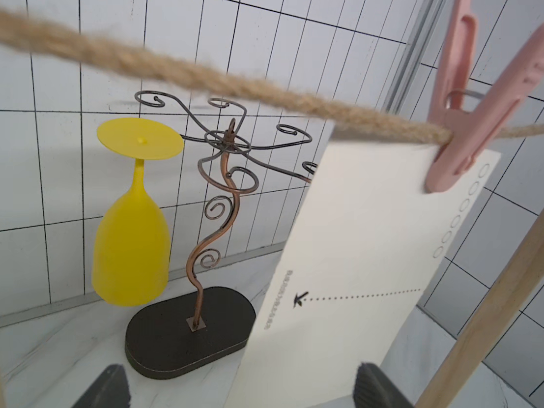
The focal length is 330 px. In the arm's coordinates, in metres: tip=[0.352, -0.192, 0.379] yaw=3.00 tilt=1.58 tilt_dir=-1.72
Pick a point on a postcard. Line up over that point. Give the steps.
Postcard: at (359, 278)
Going straight down, the gripper lands: below the image
Gap right in the image ≈ 0.060 m
Gap up in the image ≈ 0.057 m
Image right, in the arm's axes = (cos(yaw), sin(yaw)) = (cos(3.00), sin(3.00)) = (-0.990, 0.141)
Image up, in the arm's axes = (-sin(yaw), cos(yaw)) = (-0.141, -0.990)
Move = gap right * image right + gap up * image up = 0.060 * (-0.990, 0.141) + 0.057 * (-0.141, -0.990) = (-0.067, -0.048) m
Target = tip + move = (0.352, -0.192) + (-0.067, -0.048) = (0.285, -0.240) m
Length of the move = sqrt((-0.067)^2 + (-0.048)^2) = 0.082 m
Already lined up (within 0.02 m)? 0.082 >= 0.02, so no
